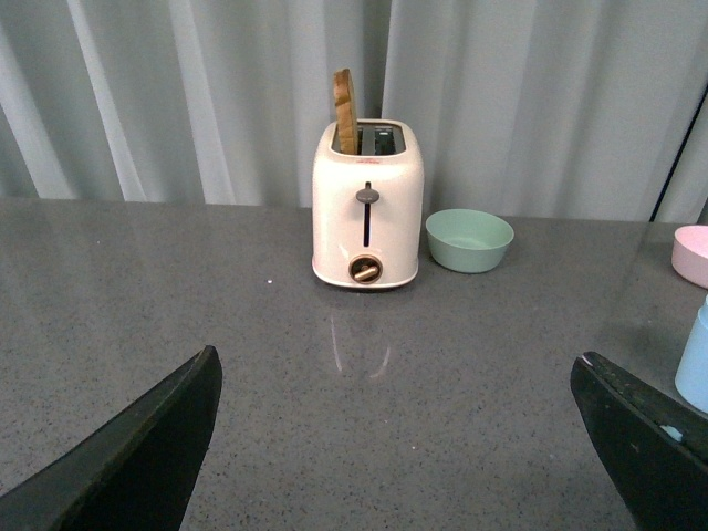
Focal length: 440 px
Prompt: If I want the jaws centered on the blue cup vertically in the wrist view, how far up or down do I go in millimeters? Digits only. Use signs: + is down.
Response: 217

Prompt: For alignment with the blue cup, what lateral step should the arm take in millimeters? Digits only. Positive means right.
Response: 306

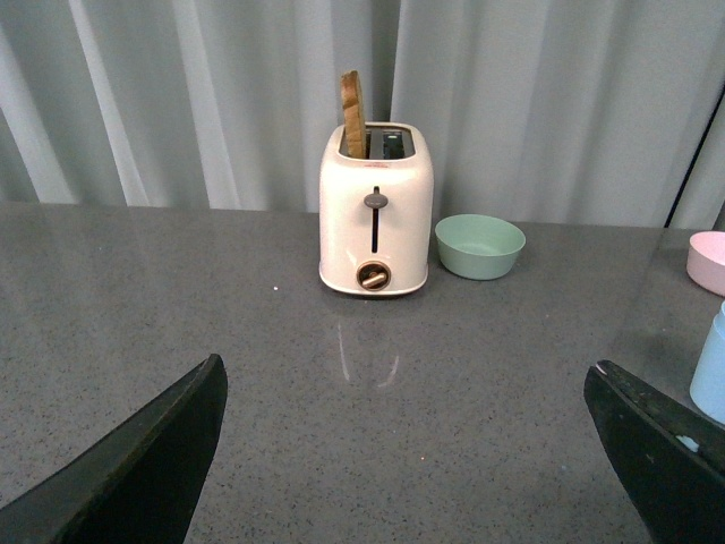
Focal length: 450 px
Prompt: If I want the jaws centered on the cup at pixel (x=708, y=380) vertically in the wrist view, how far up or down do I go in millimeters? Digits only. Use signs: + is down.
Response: 212

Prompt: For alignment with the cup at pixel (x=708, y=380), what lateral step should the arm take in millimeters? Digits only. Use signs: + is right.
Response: 304

